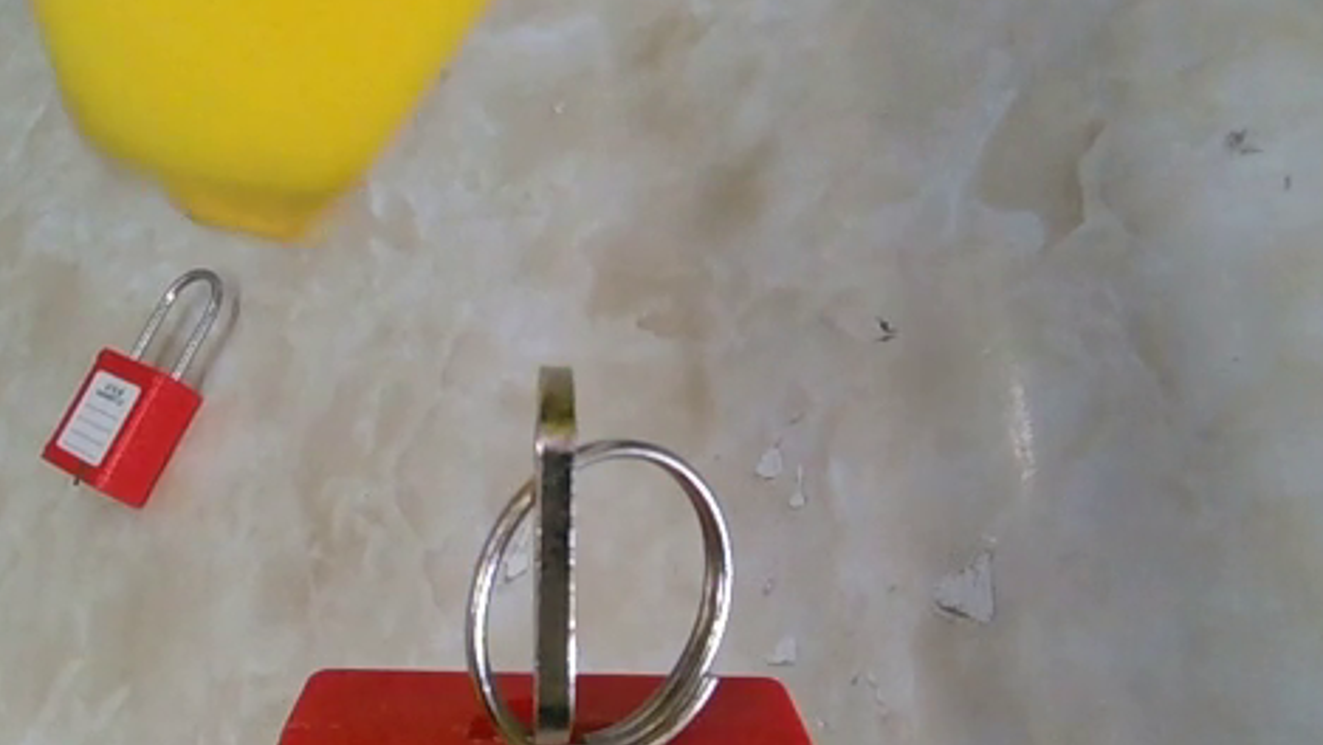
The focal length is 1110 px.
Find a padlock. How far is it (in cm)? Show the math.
Pixel: (131, 416)
Opposite edges: (101, 352), (200, 407)
Span in pixels = √((200 - 101)² + (407 - 352)²) = 113 px
Physical span ≈ 4.1 cm
Distance from the camera = focal length × physical span / span in pixels = 1110 × 4.1 / 113 = 40.3 cm
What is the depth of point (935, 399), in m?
0.262
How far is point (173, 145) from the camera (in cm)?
5.6
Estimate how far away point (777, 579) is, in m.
0.264
